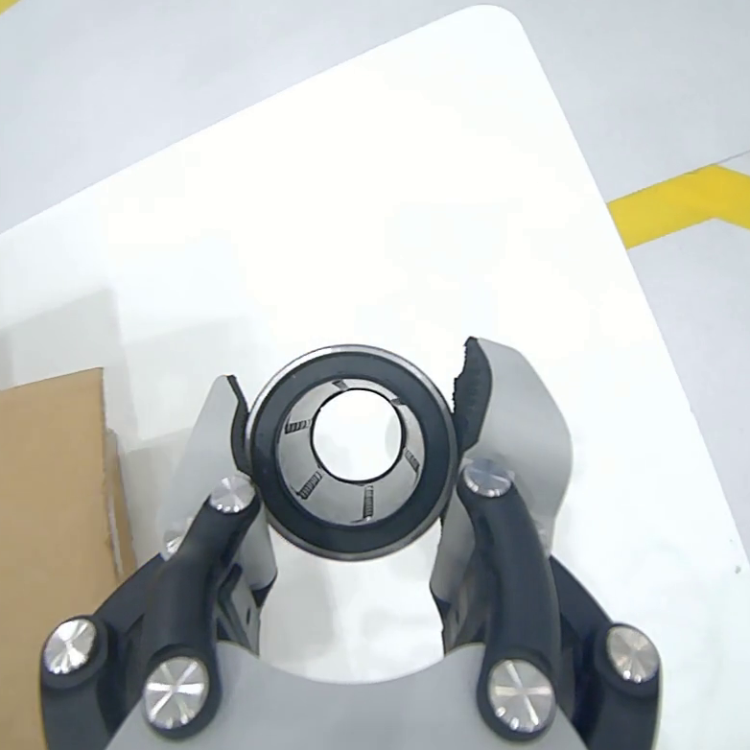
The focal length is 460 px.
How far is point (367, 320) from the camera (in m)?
0.30
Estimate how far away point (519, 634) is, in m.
0.06
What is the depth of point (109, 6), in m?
1.24
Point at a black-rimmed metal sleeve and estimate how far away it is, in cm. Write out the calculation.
Pixel: (433, 465)
Edges: (353, 345), (353, 560)
Size in the image = 560 − 345 = 215 px
Physical size ≈ 4.9 cm
Depth = focal length × physical size / size in the image = 460 × 4.9 / 215 = 10.5 cm
